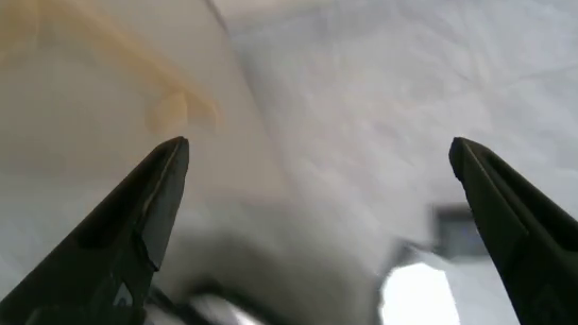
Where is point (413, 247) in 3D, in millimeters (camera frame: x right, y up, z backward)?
(271, -185, -754)

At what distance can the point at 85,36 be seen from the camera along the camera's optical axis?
63.1cm

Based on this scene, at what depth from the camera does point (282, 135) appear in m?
0.801

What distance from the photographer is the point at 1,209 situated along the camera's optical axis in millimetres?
878

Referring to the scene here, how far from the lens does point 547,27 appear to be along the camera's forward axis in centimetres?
78.7

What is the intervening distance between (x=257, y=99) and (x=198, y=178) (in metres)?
0.231

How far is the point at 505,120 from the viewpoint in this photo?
30.22 inches

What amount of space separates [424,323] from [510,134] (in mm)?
457

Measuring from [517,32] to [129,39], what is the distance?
33.71 inches

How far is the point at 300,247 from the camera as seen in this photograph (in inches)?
30.67

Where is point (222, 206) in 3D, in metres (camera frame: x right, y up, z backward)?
(-0.149, -0.098, -0.791)

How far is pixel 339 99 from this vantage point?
2.624ft

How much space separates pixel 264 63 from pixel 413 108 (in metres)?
0.366

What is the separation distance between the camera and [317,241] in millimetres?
778

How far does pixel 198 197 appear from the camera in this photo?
2.642 feet

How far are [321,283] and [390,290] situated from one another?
5.96 inches

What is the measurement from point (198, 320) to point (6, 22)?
1.852 feet

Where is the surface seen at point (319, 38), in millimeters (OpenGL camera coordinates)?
(72, 296, -823)
